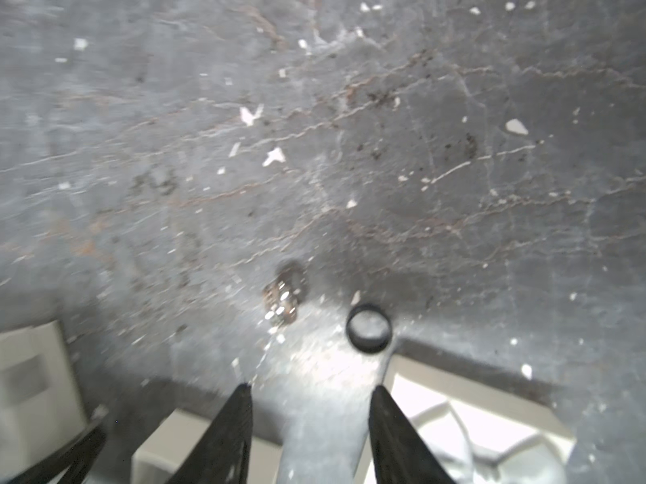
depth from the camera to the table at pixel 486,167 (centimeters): 12.6
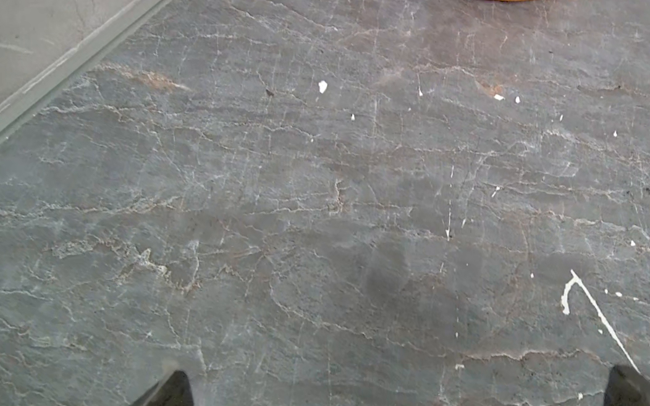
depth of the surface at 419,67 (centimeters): 30.2
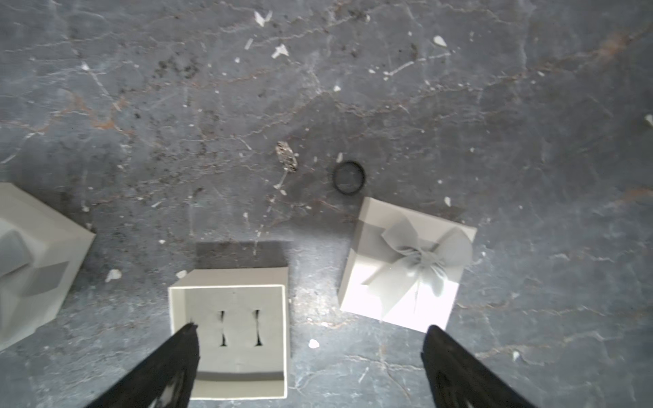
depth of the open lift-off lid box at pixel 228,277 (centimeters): 16.6
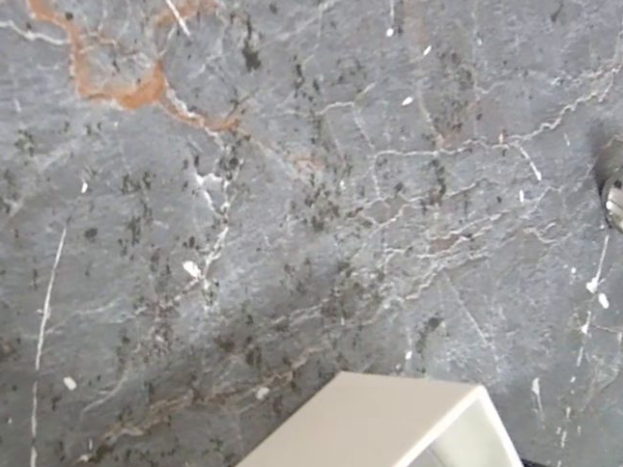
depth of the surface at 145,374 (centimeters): 10.1
